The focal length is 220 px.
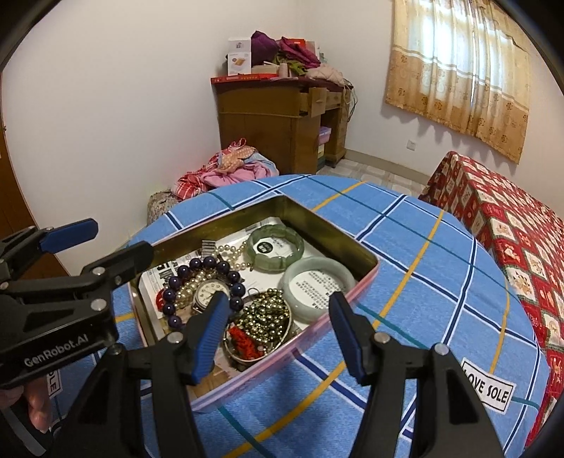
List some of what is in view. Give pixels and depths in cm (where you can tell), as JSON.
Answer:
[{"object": "open metal tin", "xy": [317, 218], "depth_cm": 22.9}, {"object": "red patterned bed", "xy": [511, 226]}, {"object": "green bracelet", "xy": [275, 247]}, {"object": "pale jade bangle", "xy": [319, 261]}, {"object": "watch", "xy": [208, 292]}, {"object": "purple bead bracelet", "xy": [212, 262]}]

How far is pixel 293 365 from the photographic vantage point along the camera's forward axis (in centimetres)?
15.4

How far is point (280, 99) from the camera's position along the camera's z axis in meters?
0.965

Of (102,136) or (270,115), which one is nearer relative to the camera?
(102,136)

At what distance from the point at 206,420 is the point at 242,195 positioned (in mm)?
296

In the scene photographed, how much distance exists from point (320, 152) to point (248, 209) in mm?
1610

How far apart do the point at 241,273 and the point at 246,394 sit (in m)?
0.123

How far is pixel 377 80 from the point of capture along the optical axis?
4.644ft

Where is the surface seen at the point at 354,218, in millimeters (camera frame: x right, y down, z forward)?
(112, -31, 291)

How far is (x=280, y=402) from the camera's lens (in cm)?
13.0

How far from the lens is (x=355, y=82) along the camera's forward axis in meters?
1.537

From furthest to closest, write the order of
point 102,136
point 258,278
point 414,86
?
point 414,86 → point 102,136 → point 258,278

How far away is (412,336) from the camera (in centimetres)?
16.2

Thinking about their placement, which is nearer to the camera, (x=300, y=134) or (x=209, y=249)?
(x=209, y=249)

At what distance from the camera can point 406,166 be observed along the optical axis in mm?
1802

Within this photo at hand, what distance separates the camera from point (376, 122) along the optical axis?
1.704 meters

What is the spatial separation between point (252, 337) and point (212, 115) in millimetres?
1405

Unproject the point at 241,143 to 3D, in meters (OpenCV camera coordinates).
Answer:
(-0.195, -0.566, 1.160)
